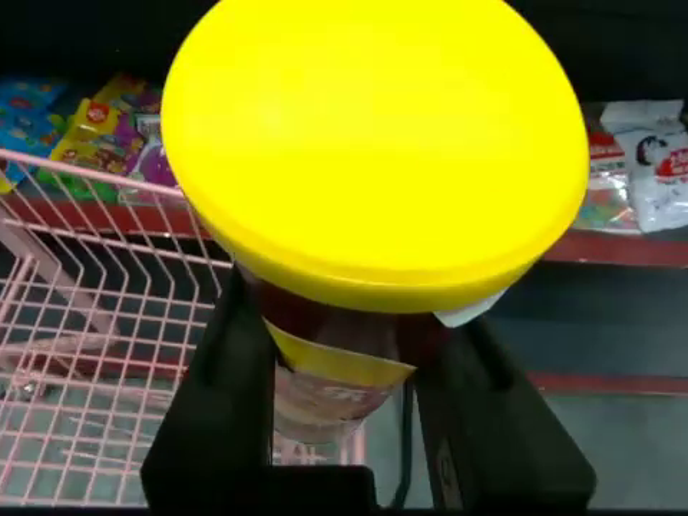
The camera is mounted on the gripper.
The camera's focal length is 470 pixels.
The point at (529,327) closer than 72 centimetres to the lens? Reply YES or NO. NO
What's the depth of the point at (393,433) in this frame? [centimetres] 96.9 centimetres
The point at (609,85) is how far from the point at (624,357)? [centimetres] 58.3 centimetres
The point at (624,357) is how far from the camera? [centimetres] 105.7 centimetres
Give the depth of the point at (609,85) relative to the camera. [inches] 32.9 inches
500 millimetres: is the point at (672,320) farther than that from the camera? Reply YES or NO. YES
